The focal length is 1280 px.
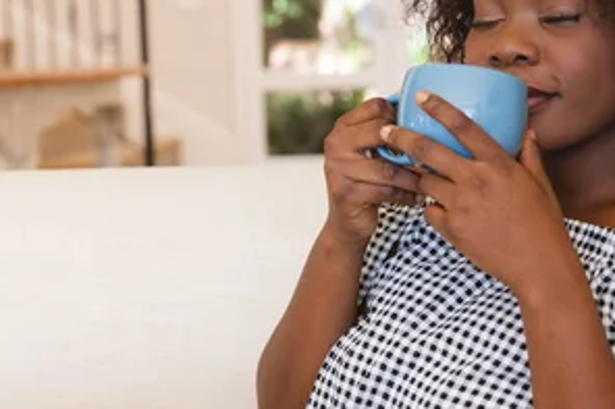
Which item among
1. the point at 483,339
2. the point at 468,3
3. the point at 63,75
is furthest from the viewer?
the point at 63,75

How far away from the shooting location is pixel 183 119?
6.77 m

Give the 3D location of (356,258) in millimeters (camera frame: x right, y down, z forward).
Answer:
(48, 53, 1246)

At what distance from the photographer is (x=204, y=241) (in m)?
1.59

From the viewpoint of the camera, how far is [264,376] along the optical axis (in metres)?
1.31

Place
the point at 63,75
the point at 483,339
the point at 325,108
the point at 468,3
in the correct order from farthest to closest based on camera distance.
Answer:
the point at 325,108, the point at 63,75, the point at 468,3, the point at 483,339

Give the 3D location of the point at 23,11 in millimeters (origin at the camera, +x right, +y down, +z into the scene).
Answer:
(-1532, -1044, 6931)

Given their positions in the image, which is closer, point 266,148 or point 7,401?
point 7,401

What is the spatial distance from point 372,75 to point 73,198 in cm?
502

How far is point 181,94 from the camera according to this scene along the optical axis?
6.77 metres

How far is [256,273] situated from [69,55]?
559 centimetres

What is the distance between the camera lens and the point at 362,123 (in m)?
1.15

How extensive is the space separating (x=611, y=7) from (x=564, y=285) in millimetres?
305

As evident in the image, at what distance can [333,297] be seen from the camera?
4.09 ft

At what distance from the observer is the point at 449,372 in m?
1.10

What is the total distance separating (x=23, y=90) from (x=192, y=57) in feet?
7.40

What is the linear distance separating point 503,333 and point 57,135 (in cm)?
493

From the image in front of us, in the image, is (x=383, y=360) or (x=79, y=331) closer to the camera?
(x=383, y=360)

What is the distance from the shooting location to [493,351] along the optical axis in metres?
1.09

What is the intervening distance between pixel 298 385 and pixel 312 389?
0.02 metres

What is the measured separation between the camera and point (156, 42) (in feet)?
22.3

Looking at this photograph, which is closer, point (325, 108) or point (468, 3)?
point (468, 3)

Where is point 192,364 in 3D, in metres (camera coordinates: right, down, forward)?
(-0.14, 0.19, 1.56)
